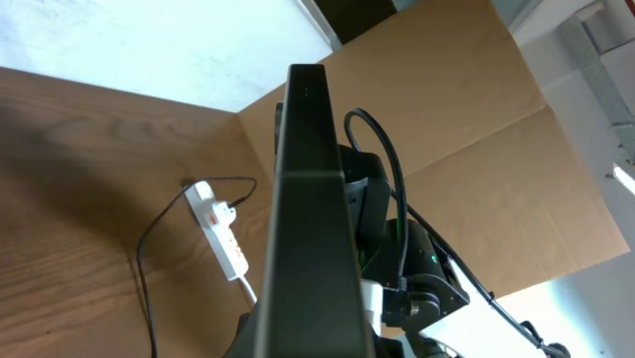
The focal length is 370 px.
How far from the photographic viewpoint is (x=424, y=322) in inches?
11.42

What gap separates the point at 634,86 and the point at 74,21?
3404 mm

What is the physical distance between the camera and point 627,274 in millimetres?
2932

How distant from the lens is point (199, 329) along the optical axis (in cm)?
58.5

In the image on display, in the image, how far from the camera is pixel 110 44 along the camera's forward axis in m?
0.539

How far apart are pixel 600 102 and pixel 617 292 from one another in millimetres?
1549

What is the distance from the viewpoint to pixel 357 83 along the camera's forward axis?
1.005 meters

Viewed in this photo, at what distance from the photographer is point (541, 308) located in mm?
3096

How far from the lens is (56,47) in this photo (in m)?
0.497

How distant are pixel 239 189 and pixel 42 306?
578mm

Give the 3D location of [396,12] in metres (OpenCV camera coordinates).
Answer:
(0.212, -0.445, 0.966)

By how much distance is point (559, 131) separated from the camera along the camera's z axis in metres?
0.878

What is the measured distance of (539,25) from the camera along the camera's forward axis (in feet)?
7.680

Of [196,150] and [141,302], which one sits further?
[196,150]

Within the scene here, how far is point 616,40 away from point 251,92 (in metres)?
2.919

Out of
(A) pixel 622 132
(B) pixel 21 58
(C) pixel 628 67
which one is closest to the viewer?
(B) pixel 21 58

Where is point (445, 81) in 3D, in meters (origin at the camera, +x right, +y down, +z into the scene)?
(0.333, -0.253, 0.939)

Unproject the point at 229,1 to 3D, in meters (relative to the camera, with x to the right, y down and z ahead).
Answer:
(-0.136, -0.274, 0.556)

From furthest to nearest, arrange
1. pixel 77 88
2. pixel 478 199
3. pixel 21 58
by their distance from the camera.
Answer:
pixel 478 199
pixel 77 88
pixel 21 58

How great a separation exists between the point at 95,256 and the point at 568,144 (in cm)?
100.1

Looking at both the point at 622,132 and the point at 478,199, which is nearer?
the point at 478,199

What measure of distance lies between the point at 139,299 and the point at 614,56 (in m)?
3.369

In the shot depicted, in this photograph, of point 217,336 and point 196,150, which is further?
point 196,150
